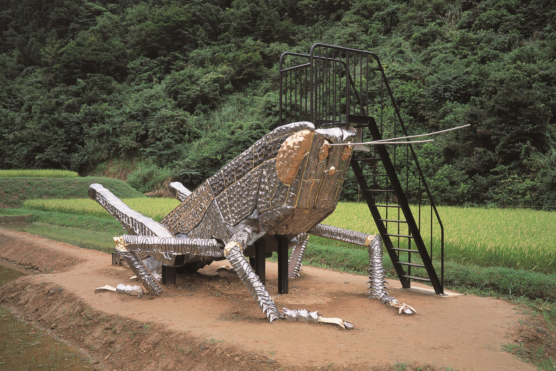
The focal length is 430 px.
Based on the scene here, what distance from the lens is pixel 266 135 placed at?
4715mm

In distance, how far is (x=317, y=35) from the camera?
27.9 metres

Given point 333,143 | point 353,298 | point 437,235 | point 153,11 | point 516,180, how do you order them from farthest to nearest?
point 153,11 > point 516,180 > point 437,235 > point 353,298 > point 333,143

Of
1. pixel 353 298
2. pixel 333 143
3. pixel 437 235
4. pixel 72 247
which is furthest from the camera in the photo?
pixel 72 247

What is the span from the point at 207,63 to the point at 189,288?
25.6 m

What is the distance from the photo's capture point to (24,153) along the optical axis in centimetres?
2800

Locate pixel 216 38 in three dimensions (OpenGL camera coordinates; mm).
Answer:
(-4785, 11445, -33188)

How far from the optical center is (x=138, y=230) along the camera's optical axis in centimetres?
589

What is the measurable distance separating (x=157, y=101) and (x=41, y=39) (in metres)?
18.5

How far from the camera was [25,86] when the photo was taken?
1315 inches

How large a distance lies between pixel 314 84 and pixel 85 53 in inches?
1231

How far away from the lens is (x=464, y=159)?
15727 mm

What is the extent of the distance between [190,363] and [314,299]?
2.16 meters

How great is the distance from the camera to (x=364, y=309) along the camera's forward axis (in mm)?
4883

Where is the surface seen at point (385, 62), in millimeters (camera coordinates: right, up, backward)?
(5090, 5803, -20219)

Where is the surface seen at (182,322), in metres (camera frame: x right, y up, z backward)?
(-0.98, -1.40, -4.37)

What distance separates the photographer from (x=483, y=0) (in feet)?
65.6

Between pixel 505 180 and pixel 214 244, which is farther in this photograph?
pixel 505 180

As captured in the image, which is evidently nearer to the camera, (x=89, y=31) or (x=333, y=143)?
(x=333, y=143)

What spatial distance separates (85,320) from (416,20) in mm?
22228

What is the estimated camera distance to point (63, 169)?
27953 mm

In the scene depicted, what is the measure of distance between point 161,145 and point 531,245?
21.9 meters

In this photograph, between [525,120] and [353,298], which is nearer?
[353,298]
